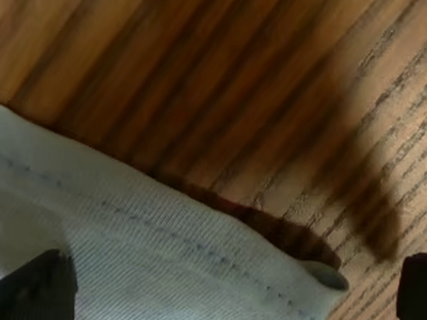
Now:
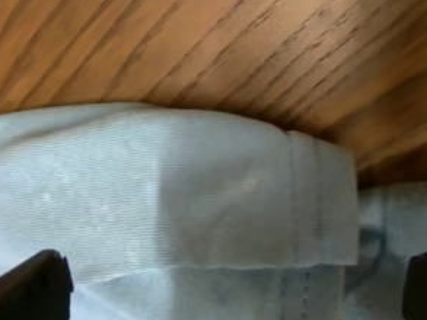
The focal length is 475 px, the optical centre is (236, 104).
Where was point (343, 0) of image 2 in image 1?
out of view
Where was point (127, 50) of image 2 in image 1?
out of view
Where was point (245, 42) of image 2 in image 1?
out of view
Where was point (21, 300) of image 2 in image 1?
on the gripper
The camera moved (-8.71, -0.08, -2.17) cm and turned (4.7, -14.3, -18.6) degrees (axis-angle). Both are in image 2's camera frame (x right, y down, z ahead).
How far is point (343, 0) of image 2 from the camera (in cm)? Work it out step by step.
In image 1: out of view, so can't triangulate
Depth by eye ≈ 12.4 cm
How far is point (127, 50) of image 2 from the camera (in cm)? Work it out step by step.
In image 1: out of view, so can't triangulate
Depth by eye ≈ 14.6 cm
